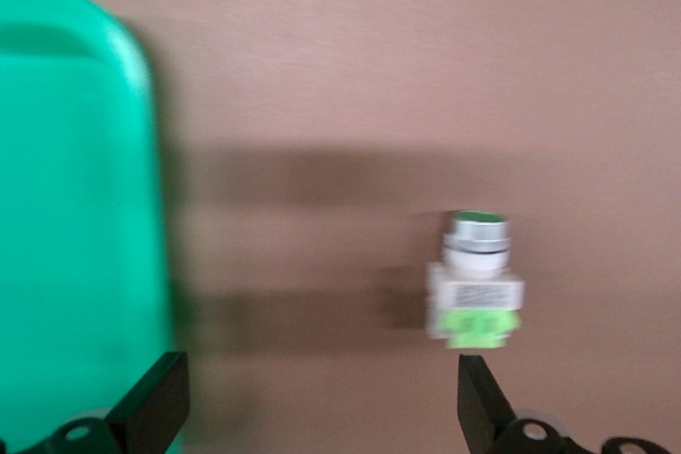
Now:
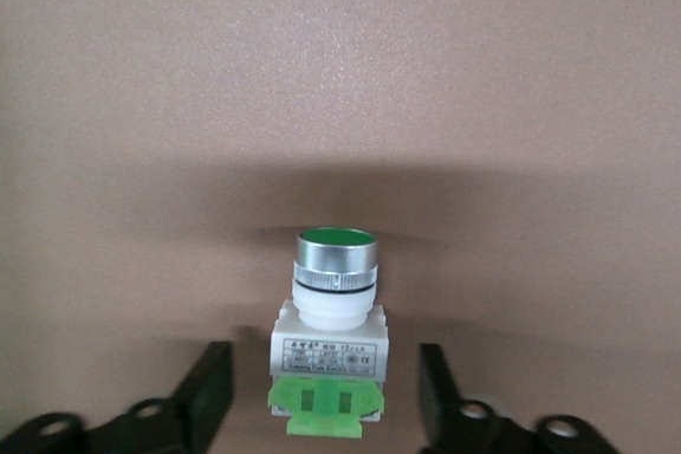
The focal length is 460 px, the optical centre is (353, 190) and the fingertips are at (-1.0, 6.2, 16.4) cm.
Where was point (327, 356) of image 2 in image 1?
[480, 295]
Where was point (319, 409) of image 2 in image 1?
[476, 330]
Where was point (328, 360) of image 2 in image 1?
[480, 297]
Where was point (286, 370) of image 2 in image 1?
[455, 306]
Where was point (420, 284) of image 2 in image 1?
[527, 246]
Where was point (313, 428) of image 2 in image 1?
[471, 343]
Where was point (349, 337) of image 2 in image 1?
[493, 282]
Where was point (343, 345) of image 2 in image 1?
[490, 288]
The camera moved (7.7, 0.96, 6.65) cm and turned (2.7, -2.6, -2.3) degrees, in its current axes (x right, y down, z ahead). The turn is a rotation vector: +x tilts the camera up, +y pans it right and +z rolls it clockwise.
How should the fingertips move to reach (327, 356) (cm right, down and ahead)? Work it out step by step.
In image 1: (480, 295)
Lens distortion: small
Without the rotation = (480, 295) rotated by (-2.7, 2.6, 2.3) degrees = (500, 325)
Shift in x = 500 - 327 = 173 px
Pixels from centre = 500 - 353 = 147 px
Depth = (focal length × move right - pixels from centre × move ahead) / shift = (460 × 7.7 - 147 × 6.65) / 173 = (3542 - 977.55) / 173 = 2564.45 / 173 = 14.8 cm
Right of the camera = (x - centre x) × depth / focal length = (327 - 353) × 14.8 / 460 = -0.8 cm
Down from the camera = (y - centre y) × depth / focal length = (356 - 190) × 14.8 / 460 = 5.3 cm
Offset = (right, down, depth) - fingertips = (-0.8, 5.3, 14.8) - (-1.0, 6.2, 16.4) = (0.2, -0.9, -1.6) cm
Would closing now pinch that exact spot? maybe
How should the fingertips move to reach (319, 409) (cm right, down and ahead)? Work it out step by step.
In image 1: (476, 330)
Lens distortion: small
Without the rotation = (476, 330) rotated by (-2.7, 2.6, 2.3) degrees = (494, 362)
Shift in x = 494 - 319 = 175 px
Pixels from centre = 494 - 353 = 141 px
Depth = (focal length × move right - pixels from centre × move ahead) / shift = (460 × 7.7 - 141 × 6.65) / 175 = (3542 - 937.65) / 175 = 2604.35 / 175 = 14.9 cm
Right of the camera = (x - centre x) × depth / focal length = (319 - 353) × 14.9 / 460 = -1.1 cm
Down from the camera = (y - centre y) × depth / focal length = (409 - 190) × 14.9 / 460 = 7.1 cm
Offset = (right, down, depth) - fingertips = (-1.1, 7.1, 14.9) - (-1.0, 6.2, 16.4) = (-0.1, 0.9, -1.5) cm
Would closing now pinch that exact spot? yes
